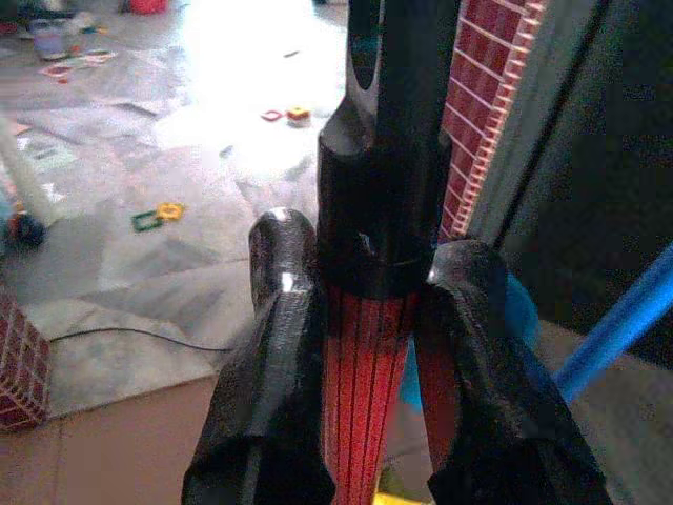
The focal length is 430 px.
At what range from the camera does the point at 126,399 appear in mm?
833

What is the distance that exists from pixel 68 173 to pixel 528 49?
1311 mm

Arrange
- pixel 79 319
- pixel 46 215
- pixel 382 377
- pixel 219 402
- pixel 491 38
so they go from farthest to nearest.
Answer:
pixel 46 215 → pixel 79 319 → pixel 491 38 → pixel 382 377 → pixel 219 402

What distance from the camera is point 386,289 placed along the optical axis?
0.267 ft

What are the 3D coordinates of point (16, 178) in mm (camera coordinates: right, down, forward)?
(-788, -177, 1033)

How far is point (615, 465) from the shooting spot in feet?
2.60

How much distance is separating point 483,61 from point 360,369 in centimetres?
76.0

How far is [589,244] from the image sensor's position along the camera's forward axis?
0.86 meters

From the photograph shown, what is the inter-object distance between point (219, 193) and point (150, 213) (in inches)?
7.91

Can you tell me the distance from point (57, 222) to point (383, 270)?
133.4 cm

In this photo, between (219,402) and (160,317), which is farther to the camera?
(160,317)

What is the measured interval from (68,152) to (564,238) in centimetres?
147.7

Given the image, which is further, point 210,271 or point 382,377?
point 210,271

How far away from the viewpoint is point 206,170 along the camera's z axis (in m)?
1.36

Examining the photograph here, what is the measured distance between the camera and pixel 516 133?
0.77 metres

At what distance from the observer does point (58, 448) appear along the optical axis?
2.505 feet

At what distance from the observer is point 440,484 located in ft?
0.22

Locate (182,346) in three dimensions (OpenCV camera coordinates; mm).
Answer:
(-340, 205, 916)

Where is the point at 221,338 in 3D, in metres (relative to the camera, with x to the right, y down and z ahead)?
(-0.261, 0.190, 0.936)

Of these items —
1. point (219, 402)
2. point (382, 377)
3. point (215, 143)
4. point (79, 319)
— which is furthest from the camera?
point (215, 143)

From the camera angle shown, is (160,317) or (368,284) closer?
(368,284)

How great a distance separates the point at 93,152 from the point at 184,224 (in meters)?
0.51

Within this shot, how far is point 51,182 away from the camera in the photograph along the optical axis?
4.192 feet
